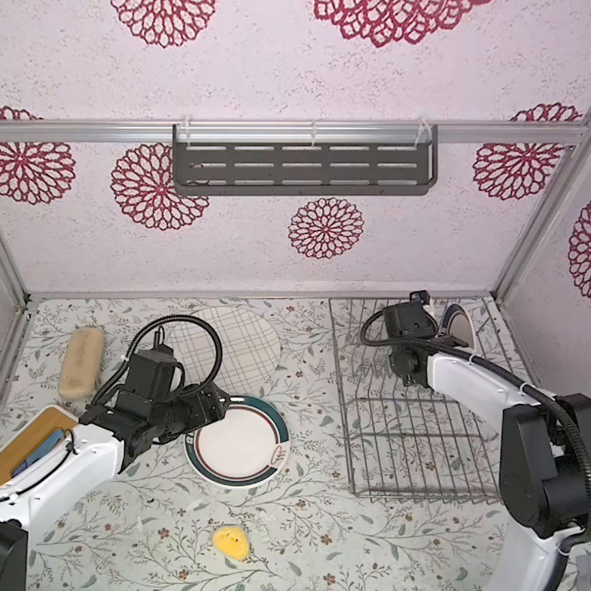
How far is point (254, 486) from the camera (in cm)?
91.9
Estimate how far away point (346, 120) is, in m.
0.945
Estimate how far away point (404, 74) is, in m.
0.883
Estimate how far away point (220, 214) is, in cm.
111.3
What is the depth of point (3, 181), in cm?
103.3
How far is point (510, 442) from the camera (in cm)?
53.4
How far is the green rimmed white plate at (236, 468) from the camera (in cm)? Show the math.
Edge pixels: (194, 468), (278, 468)
Actual size ≈ 15.5 cm
Apparent size = 278 − 194 = 84 px
Focal length ≈ 510 px
Depth = focal length × actual size / apparent size = 510 × 15.5 / 84 = 94.1 cm
